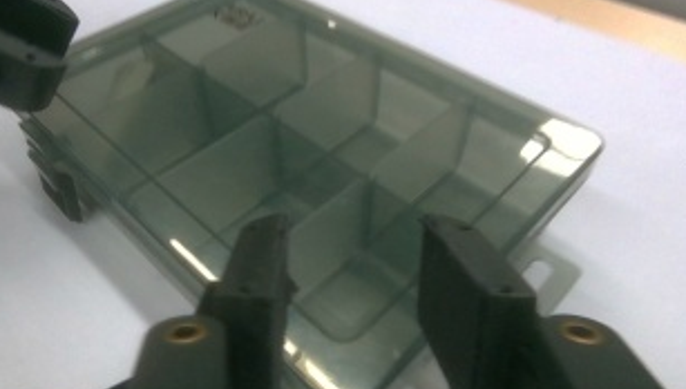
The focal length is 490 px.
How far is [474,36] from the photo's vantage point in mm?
311

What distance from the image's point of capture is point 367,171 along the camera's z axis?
16.7 cm

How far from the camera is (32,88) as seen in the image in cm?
16.2

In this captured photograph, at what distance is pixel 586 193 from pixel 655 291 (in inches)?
2.02

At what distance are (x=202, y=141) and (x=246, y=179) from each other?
49 mm

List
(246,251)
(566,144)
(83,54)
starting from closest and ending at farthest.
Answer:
(246,251), (566,144), (83,54)

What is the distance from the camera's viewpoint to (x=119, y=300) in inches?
7.00

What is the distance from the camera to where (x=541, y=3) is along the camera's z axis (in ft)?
1.271

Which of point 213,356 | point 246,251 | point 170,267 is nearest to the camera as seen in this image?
point 213,356

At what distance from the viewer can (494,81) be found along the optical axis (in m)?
0.280

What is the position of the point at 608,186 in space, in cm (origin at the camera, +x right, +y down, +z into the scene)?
(11.9, -0.3, 22.7)

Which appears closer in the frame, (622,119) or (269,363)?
(269,363)

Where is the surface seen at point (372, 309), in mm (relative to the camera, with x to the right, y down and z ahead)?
(10, 42, 177)

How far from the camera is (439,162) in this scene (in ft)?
0.602

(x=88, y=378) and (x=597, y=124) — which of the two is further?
(x=597, y=124)

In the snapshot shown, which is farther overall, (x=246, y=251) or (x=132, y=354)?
(x=132, y=354)

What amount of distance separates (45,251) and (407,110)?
168 mm

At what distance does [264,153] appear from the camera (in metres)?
0.193

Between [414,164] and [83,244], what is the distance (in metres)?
0.138

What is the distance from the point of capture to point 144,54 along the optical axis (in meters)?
0.235

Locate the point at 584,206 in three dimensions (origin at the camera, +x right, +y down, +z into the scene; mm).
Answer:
(105, 6, 218)

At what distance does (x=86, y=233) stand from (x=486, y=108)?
6.76 inches

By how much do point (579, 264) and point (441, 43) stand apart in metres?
0.165
